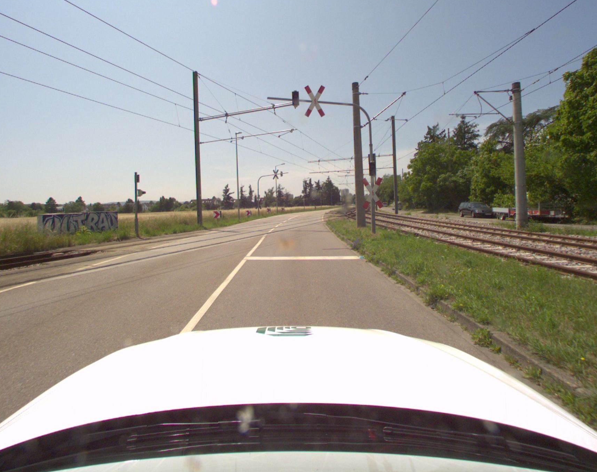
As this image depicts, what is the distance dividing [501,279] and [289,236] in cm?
1023

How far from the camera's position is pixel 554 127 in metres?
23.1

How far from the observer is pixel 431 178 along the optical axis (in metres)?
46.5

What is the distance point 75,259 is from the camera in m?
9.88

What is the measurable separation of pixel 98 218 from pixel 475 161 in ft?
129

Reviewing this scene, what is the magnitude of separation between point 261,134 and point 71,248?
12.1 m

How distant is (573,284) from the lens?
5.10m

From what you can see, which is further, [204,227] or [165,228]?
[204,227]

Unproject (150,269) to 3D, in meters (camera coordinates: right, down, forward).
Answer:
(-3.46, 0.75, 7.76)

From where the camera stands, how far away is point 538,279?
540cm

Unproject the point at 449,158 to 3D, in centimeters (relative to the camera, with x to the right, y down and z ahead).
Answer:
(2018, -1048, 4593)

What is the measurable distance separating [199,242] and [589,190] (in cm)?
2207

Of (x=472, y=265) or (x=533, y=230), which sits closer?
(x=472, y=265)

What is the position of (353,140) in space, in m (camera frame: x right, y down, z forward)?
(2.75, -4.83, 16.90)

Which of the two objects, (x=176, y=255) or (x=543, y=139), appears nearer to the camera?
(x=176, y=255)

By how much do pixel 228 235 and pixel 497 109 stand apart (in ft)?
48.9

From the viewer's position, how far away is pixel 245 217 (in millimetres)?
35833

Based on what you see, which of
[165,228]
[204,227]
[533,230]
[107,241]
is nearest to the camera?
[107,241]

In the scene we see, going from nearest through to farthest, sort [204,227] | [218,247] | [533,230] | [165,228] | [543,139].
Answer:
[218,247]
[533,230]
[165,228]
[204,227]
[543,139]

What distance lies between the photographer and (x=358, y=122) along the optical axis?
16.8m

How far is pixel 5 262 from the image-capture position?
1020 centimetres

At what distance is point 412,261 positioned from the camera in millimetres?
6382

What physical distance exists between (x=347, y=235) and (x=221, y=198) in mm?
14389
